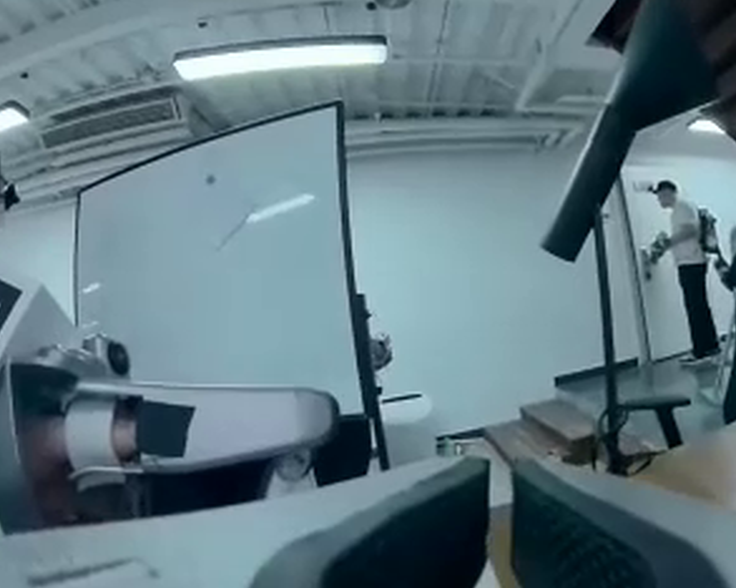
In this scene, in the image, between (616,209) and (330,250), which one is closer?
(330,250)

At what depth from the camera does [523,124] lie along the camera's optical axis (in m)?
2.800

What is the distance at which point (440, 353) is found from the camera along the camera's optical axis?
127.63 inches

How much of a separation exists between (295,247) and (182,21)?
1.748 meters

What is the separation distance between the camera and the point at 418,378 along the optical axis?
325.3 cm

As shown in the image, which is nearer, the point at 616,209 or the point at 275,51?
the point at 275,51

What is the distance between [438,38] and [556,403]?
9.950ft

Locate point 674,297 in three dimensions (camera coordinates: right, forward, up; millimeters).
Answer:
(3080, 3017, -77)

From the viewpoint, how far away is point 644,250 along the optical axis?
3.064 m

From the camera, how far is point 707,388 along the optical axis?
6.264ft

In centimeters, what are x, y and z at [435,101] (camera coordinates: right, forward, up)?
(52.1, 308.9, 169.6)

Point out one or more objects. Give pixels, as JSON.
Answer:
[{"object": "stem", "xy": [609, 363]}]

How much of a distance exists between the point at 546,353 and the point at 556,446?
1.094 meters

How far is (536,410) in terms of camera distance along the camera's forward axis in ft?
9.376

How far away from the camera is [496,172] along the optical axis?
3251 millimetres

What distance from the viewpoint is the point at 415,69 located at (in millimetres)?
2680

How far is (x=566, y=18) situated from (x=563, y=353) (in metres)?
2.750

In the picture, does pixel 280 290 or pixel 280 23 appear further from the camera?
pixel 280 23
